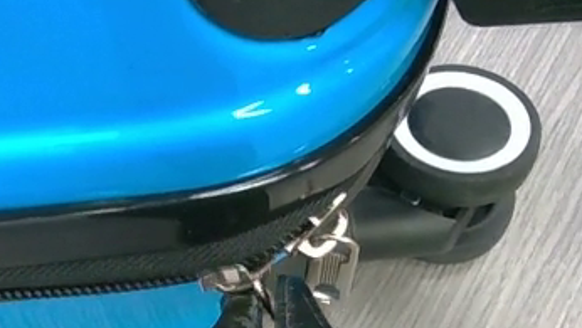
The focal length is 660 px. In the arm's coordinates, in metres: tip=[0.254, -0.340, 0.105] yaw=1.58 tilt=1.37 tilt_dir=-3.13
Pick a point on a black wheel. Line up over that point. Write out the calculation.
Black wheel: pixel (490, 221)
Where the gripper would land: (277, 288)
Offset right in the picture ≈ 0.073 m
Offset up in the picture ≈ 0.050 m
Picture right, in the arm's axes = (cos(yaw), sin(yaw)) = (cos(1.58), sin(1.58)) = (-0.009, 1.000)
Picture up, in the arm's axes = (-sin(yaw), cos(yaw)) = (-1.000, -0.009)
Move = offset right × picture right + offset up × picture up = 0.073 × (-0.009, 1.000) + 0.050 × (-1.000, -0.009) = (-0.051, 0.073) m
Target = tip + move = (0.254, -0.340) + (-0.051, 0.073) = (0.203, -0.267) m
Distance to move = √((-0.051)² + 0.073²) = 0.089 m
Lined up before moving (within 0.02 m)? 0.089 ≥ 0.02, so no
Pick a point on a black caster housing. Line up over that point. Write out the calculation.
Black caster housing: pixel (438, 202)
Where the gripper would land: (277, 288)
Offset right in the picture ≈ 0.051 m
Offset up in the picture ≈ 0.049 m
Picture right, in the arm's axes = (cos(yaw), sin(yaw)) = (cos(1.58), sin(1.58)) = (-0.009, 1.000)
Picture up, in the arm's axes = (-sin(yaw), cos(yaw)) = (-1.000, -0.009)
Move = offset right × picture right + offset up × picture up = 0.051 × (-0.009, 1.000) + 0.049 × (-1.000, -0.009) = (-0.049, 0.051) m
Target = tip + move = (0.254, -0.340) + (-0.049, 0.051) = (0.205, -0.289) m
Distance to move = √((-0.049)² + 0.051²) = 0.071 m
Lined up before moving (within 0.02 m)? 0.071 ≥ 0.02, so no
